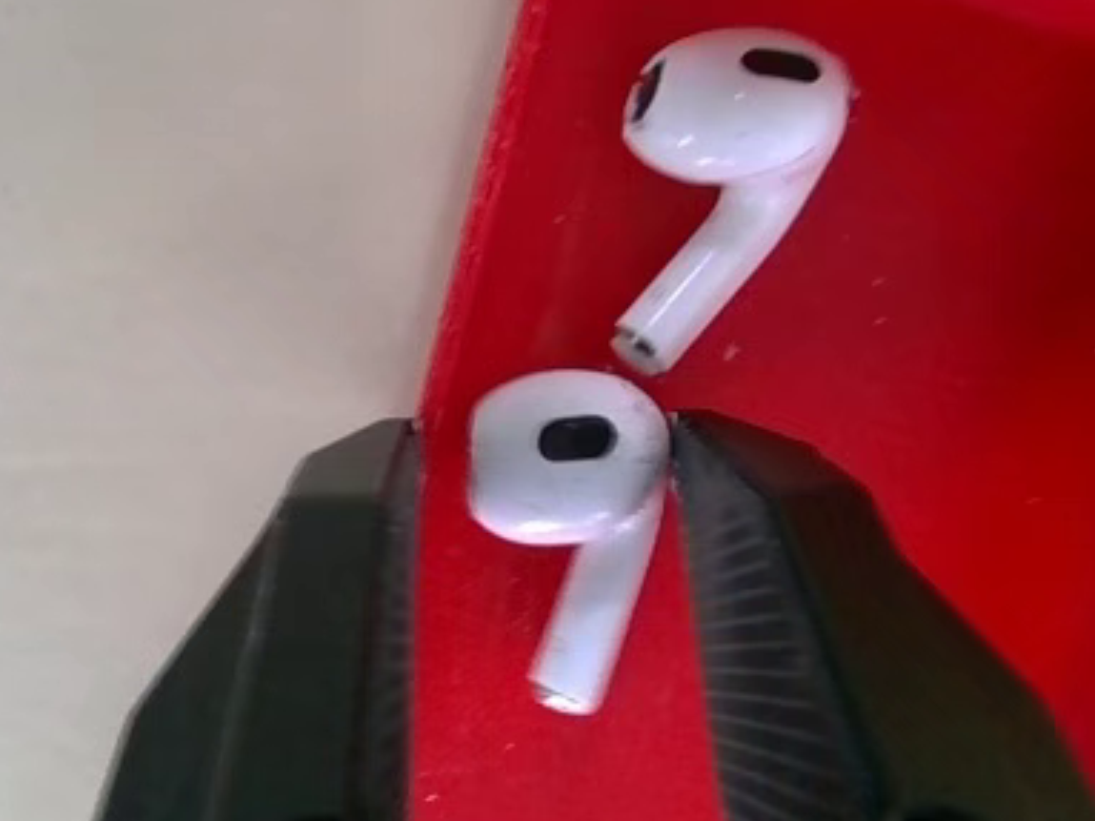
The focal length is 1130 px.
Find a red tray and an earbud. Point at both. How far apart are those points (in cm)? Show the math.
Red tray: pixel (1082, 390), depth: about 11.3 cm
Earbud: pixel (567, 444), depth: about 10.3 cm
Difference across the image: about 5.3 cm
Depth difference = 11.3 - 10.3 = 1.0 cm
Straight-line distance = sqrt(difference across the image^2 + depth difference^2) = sqrt(5.3^2 + 1.0^2) = 5.4 cm
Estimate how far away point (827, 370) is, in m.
0.11
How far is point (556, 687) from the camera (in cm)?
10.9
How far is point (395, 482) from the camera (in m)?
0.08
